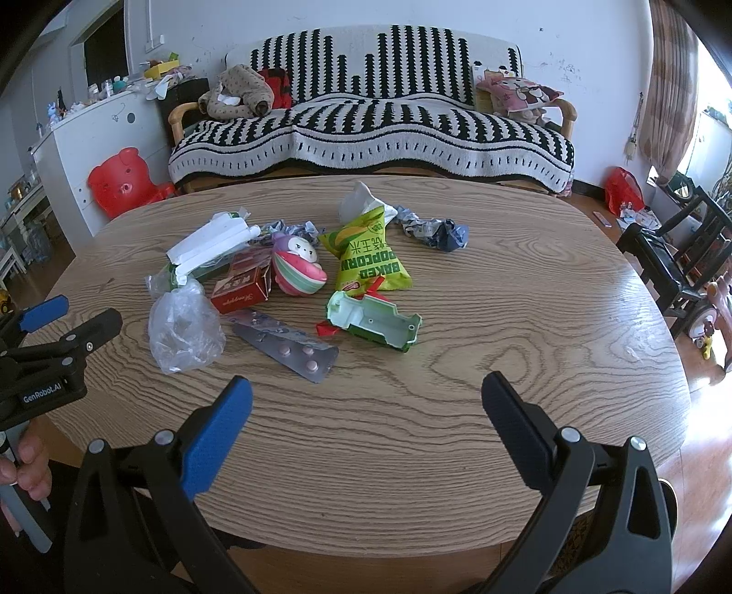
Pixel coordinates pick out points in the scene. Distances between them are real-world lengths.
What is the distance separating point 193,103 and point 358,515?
1505 mm

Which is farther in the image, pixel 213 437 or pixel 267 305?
pixel 267 305

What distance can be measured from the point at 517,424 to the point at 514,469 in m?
0.136

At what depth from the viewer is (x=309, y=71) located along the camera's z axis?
104.3 cm

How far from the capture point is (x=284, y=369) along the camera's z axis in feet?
0.741

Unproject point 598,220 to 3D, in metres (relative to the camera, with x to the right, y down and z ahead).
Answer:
(1.467, -0.495, 1.278)

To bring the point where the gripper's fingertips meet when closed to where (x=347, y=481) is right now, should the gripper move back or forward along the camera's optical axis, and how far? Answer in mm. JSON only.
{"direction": "forward", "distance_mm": 34}

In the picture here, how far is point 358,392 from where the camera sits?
8.32 inches

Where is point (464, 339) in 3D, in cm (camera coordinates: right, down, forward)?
(8.8, 3.7, 24.2)

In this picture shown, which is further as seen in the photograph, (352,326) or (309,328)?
(309,328)

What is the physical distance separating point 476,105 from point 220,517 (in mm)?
1564

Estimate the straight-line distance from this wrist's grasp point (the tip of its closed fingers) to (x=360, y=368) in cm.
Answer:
9.9

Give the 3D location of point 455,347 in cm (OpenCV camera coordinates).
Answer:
(7.8, 4.3, 23.7)

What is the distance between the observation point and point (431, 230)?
1.037ft

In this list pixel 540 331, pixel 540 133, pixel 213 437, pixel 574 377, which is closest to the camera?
pixel 213 437

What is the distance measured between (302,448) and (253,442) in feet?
0.129

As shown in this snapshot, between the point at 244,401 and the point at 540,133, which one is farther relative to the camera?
the point at 540,133

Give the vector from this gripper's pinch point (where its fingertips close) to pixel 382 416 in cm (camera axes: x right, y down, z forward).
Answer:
(1.0, 5.2, 6.8)

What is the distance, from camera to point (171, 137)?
1202mm

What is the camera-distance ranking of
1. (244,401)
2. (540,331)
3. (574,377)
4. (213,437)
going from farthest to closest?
(540,331), (574,377), (244,401), (213,437)

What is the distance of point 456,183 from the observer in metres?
0.465

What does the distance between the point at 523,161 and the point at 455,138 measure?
0.870 ft

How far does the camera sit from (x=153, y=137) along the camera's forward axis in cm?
107.8

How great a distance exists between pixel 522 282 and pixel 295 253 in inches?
9.93

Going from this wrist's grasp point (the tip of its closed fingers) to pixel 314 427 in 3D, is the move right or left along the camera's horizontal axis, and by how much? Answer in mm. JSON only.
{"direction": "left", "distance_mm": 41}

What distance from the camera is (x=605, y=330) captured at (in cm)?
23.6

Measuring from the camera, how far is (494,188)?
46.1 centimetres
